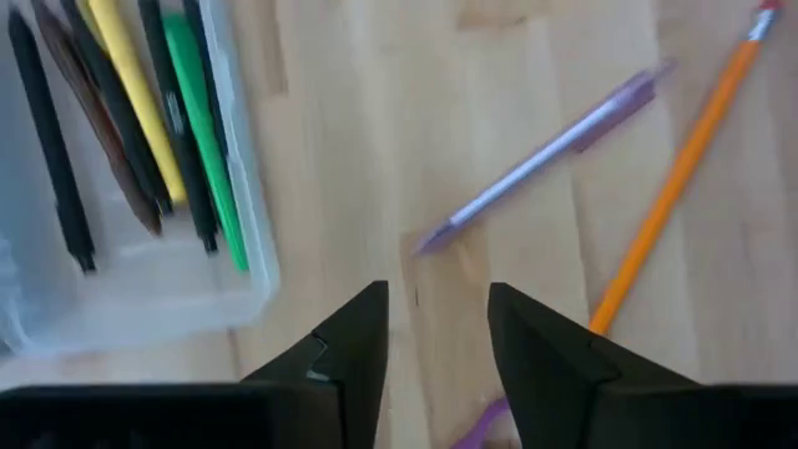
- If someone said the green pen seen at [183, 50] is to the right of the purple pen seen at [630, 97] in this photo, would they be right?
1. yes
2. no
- 2
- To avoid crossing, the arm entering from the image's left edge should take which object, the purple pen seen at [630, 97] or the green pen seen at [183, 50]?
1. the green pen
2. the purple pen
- 1
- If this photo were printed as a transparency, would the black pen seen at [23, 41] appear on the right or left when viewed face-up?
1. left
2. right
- 1
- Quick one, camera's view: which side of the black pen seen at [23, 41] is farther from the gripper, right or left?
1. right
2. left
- 2
